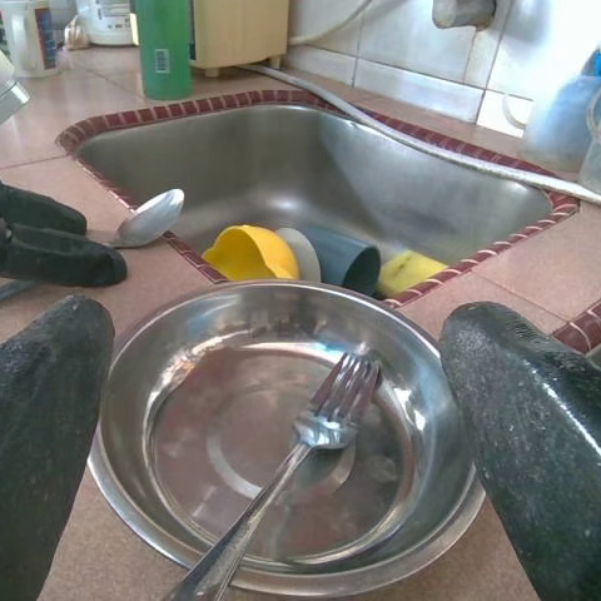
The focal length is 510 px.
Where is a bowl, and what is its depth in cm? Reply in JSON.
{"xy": [210, 382], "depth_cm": 22.5}
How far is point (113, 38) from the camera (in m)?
0.853
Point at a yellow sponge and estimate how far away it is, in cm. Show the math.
Location: (408, 268)
Opposite edges: (377, 284), (429, 258)
Span in the image = √((429 - 377)² + (284 - 258)²) = 58 px
Real span ≈ 6.2 cm
Distance from the camera = focal length · real span / span in the image = 510 · 6.2 / 58 = 54.5 cm
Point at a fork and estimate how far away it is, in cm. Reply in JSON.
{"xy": [327, 422], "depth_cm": 20.9}
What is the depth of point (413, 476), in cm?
18.4
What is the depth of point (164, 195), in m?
0.334
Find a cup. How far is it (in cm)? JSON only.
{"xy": [21, 21], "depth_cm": 63.8}
